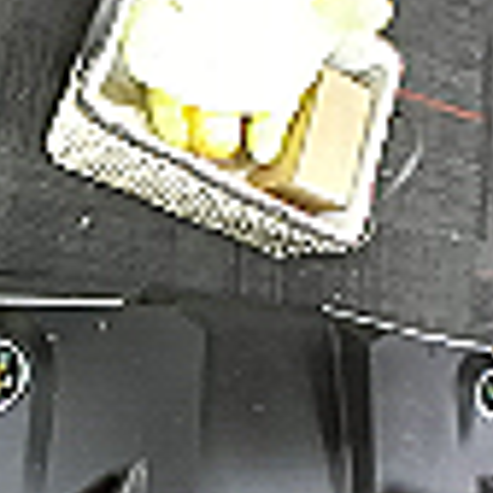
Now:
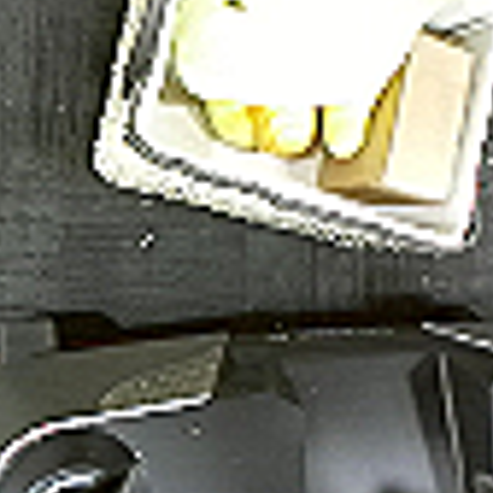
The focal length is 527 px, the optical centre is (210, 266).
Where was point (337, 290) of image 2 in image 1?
[257, 291]
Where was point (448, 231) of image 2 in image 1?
[348, 232]
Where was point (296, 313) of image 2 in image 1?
hidden
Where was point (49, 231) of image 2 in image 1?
out of view
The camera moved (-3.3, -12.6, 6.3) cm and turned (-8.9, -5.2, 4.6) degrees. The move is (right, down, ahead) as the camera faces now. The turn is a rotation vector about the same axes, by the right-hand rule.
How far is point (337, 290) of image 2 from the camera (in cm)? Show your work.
Same point in image 1: (257, 291)
Lens distortion: small
With the camera's turn undone = (257, 291) rotated by (8.9, 5.2, -4.6) degrees = (305, 203)
Parallax in y = 203 - 290 = -87 px
Pixels from centre = 203 - 266 = -63 px
Depth = (focal length * move down - pixels from centre * move ahead) / parallax = (527 * (-12.6) - (-63) * 6.3) / (-87) = (-6640.2 - (-396.9)) / (-87) = -6243.3 / (-87) = 71.8 cm
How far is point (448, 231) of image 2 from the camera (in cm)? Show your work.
Same point in image 1: (348, 232)
Lens distortion: small
With the camera's turn undone = (348, 232) rotated by (8.9, 5.2, -4.6) degrees = (398, 132)
Parallax in y = 132 - 231 = -99 px
Pixels from centre = 132 - 266 = -134 px
Depth = (focal length * move down - pixels from centre * move ahead) / parallax = (527 * (-12.6) - (-134) * 6.3) / (-99) = (-6640.2 - (-844.2)) / (-99) = -5796 / (-99) = 58.5 cm
